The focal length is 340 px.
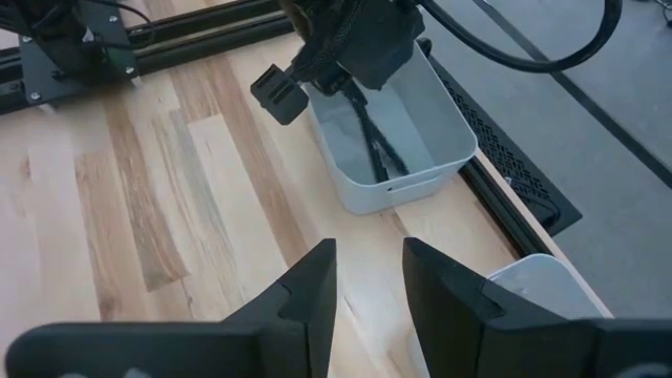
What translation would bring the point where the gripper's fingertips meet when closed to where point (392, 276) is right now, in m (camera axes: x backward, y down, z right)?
(-0.236, 0.068, 0.044)

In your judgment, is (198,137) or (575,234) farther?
(575,234)

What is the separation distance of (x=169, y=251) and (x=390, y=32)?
0.954 ft

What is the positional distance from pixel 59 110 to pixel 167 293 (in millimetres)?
286

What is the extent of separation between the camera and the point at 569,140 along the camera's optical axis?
1529mm

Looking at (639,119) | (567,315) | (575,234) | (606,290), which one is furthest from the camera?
(639,119)

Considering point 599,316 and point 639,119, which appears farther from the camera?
point 639,119

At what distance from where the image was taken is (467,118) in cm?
80.3

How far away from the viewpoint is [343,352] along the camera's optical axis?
1.017 ft

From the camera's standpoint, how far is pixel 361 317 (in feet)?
1.066

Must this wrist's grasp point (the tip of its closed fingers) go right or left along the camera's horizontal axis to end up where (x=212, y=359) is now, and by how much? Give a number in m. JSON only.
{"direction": "left", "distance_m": 0.024}

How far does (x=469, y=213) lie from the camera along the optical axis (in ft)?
1.255

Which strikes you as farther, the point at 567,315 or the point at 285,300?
the point at 567,315

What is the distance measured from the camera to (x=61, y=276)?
0.327 meters

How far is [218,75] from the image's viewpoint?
0.460 metres

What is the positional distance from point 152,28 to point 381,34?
385 millimetres

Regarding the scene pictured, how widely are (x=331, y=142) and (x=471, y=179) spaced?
0.170 m

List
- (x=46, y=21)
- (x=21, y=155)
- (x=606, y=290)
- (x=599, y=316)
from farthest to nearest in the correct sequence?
(x=606, y=290), (x=21, y=155), (x=46, y=21), (x=599, y=316)

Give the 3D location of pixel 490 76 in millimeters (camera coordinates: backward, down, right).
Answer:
(-1714, -582, 773)

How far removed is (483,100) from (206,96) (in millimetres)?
1506

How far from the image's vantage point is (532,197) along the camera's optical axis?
0.696 metres

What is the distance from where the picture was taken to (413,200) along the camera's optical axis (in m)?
0.378

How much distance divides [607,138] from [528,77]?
1.519 ft

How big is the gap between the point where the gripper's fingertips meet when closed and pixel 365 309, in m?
0.240

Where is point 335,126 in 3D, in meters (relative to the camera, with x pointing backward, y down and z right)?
(-0.427, -0.081, -0.004)

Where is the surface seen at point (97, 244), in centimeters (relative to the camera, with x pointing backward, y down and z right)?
(-34.4, 5.4, -24.6)

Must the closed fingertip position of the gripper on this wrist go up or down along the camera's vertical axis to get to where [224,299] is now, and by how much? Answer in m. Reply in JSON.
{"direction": "down", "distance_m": 0.086}
